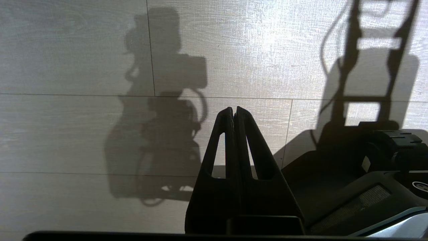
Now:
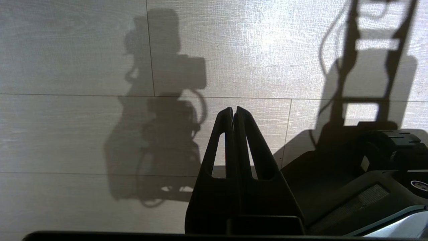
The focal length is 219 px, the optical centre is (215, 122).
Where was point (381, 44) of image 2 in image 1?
[382, 44]
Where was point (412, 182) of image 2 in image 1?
[413, 183]
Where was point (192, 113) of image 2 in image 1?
[192, 113]
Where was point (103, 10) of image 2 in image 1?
[104, 10]
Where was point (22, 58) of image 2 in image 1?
[22, 57]
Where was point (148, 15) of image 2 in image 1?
[148, 14]
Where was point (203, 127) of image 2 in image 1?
[204, 127]
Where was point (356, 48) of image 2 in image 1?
[358, 48]
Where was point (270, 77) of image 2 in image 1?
[271, 77]
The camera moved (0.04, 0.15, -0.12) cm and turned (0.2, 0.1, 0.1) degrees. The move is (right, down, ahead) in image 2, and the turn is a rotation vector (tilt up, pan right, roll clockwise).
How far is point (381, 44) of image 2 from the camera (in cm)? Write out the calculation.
Same point in image 1: (382, 44)
Lens distortion: small
Without the rotation = (382, 44) rotated by (-0.2, -0.1, -0.1) degrees = (381, 45)
Parallax in y = 45 - 44 = 1 px, too small to triangulate
Depth by eye ≈ 40.5 cm
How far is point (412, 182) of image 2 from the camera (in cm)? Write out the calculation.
Same point in image 1: (413, 183)
Lens distortion: small
Without the rotation = (413, 183) rotated by (-0.2, -0.1, -0.1) degrees = (413, 183)
Parallax in x = 413 - 412 = 1 px, too small to triangulate
Depth by eye ≈ 29.0 cm
